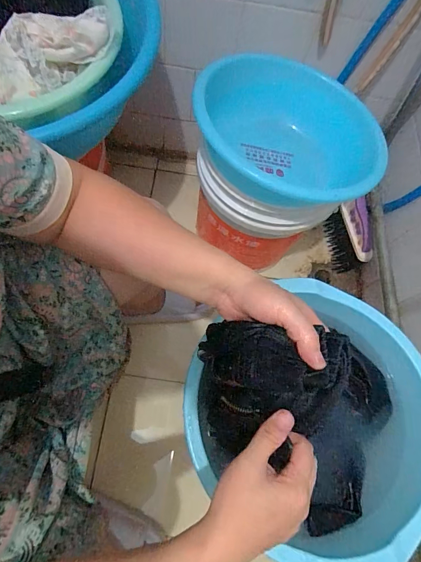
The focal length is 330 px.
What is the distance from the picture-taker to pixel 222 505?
272mm

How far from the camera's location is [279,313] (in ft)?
0.976

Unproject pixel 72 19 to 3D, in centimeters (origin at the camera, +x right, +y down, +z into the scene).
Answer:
(-18.4, -34.8, 42.2)

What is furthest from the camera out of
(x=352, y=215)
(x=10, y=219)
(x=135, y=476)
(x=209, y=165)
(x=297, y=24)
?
(x=352, y=215)

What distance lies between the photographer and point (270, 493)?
275mm

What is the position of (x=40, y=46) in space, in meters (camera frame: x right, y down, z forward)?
(-0.226, -0.312, 0.420)

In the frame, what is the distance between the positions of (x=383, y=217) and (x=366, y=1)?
43.2 cm

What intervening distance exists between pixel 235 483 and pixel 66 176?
316mm

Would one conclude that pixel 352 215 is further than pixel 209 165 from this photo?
Yes

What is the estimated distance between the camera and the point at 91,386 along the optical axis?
459 mm

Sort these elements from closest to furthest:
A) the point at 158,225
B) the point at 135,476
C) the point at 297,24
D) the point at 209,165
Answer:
the point at 158,225 < the point at 209,165 < the point at 297,24 < the point at 135,476

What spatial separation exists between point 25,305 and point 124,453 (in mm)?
499

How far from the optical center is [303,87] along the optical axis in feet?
2.083

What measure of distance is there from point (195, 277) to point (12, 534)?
0.295 metres

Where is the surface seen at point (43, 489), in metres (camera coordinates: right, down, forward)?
(-0.185, 0.229, 0.368)

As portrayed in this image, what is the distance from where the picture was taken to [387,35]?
0.648 metres

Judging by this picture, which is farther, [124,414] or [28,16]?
[124,414]

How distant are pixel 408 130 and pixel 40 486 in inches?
37.66

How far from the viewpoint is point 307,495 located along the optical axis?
28.4 centimetres

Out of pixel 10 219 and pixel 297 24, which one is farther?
pixel 297 24

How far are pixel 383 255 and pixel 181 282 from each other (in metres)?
0.638

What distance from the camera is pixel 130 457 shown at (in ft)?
2.445

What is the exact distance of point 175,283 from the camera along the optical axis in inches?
13.51
